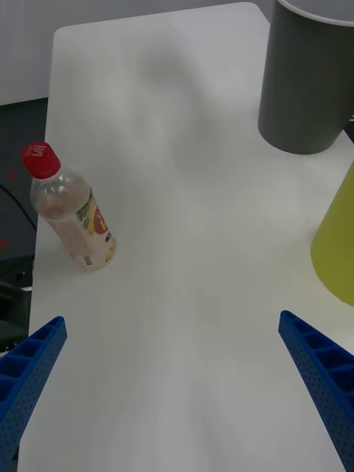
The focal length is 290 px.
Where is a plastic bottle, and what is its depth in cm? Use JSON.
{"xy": [71, 219], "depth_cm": 33.3}
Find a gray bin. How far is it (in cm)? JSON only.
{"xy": [309, 82], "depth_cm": 42.3}
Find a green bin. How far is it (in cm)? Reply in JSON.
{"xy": [338, 247], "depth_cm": 35.7}
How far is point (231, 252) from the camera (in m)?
0.45
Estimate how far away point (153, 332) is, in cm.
39.1
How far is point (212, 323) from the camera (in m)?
0.40
